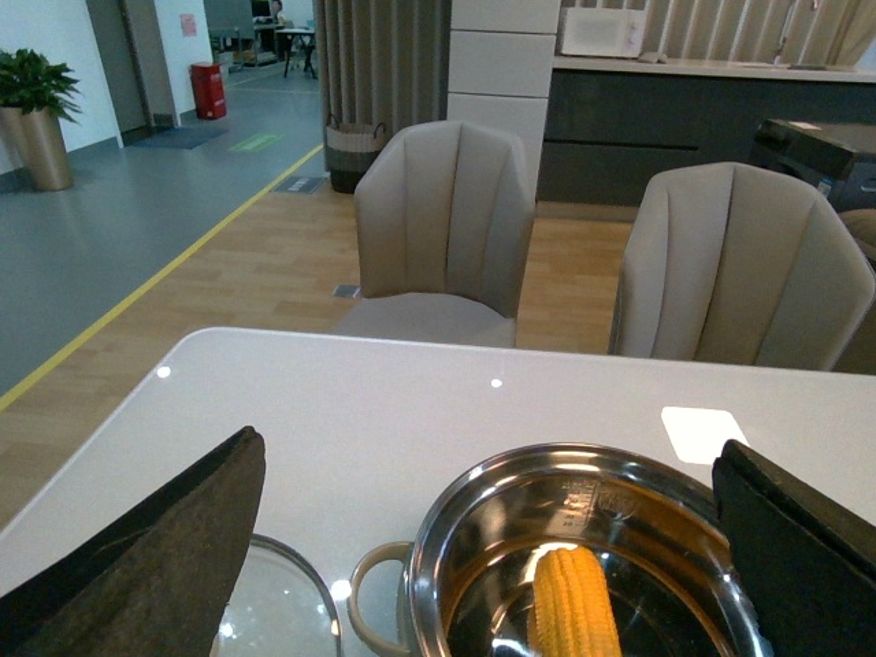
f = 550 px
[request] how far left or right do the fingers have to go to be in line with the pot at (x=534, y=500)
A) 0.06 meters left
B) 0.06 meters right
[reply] B)
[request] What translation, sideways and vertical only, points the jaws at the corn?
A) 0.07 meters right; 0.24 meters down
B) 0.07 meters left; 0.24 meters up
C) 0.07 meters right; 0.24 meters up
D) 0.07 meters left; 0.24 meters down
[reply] A)
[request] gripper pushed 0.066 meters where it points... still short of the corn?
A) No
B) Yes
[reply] B)
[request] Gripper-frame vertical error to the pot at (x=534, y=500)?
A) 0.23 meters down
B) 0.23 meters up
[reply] A)
